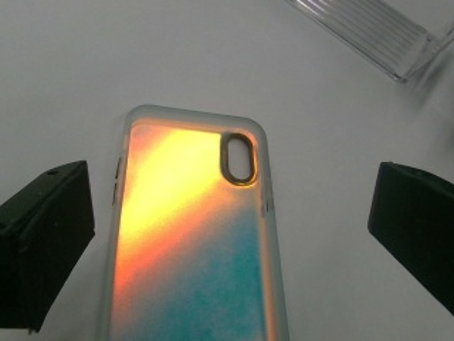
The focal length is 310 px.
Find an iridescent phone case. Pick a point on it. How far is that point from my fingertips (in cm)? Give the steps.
Where the fingertips would meet: pixel (226, 176), depth ≈ 11.2 cm
Iridescent phone case: pixel (192, 235), depth ≈ 14.2 cm
Ahead = object depth - fingertip depth = 14.2 - 11.2 = 3.0 cm
Right of the fingertips ≈ -1.3 cm
Down from the fingertips ≈ 2.8 cm
Total distance = √(ahead² + right² + down²) = √(3.0² + (-1.3)² + 2.8²) = 4.3 cm
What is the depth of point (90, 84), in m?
0.17
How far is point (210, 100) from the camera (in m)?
0.18
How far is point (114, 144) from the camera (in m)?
0.15
